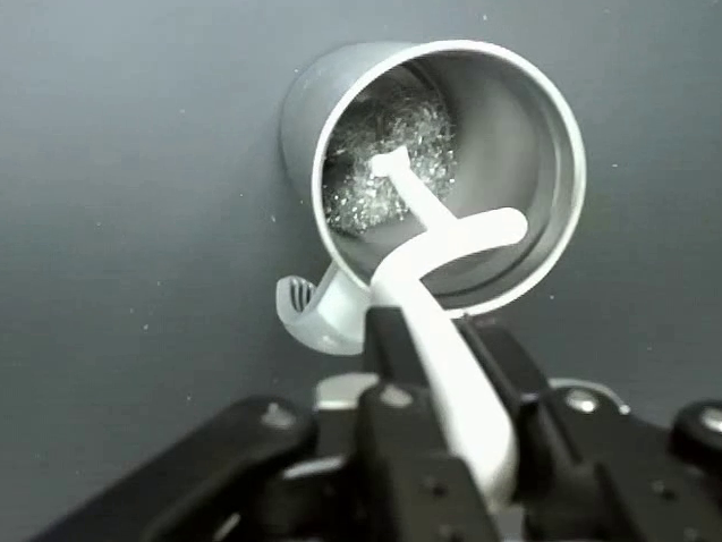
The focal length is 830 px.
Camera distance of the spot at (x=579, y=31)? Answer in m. 0.482 m
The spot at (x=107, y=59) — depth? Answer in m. 0.456 m
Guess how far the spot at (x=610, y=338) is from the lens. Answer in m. 0.529 m
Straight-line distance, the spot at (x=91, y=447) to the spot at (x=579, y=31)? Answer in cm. 38.2 cm
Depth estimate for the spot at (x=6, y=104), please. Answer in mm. 456 mm
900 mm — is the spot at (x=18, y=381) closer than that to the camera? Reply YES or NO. YES
